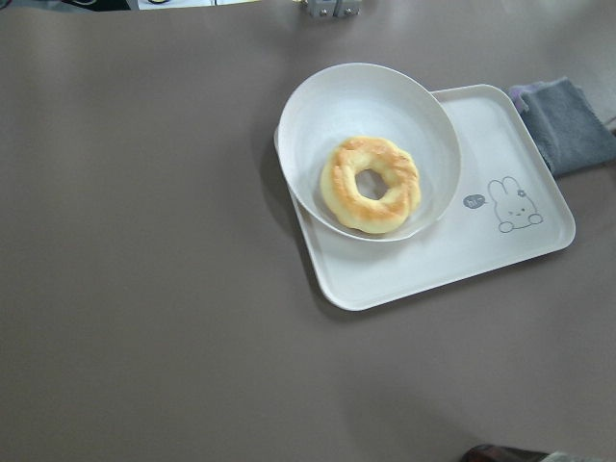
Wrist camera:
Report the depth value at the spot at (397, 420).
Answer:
approx. 39.5 centimeters
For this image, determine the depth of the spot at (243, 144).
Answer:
approx. 46.3 centimeters
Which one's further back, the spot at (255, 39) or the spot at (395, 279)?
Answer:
the spot at (255, 39)
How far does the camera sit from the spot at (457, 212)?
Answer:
approx. 48.6 centimeters
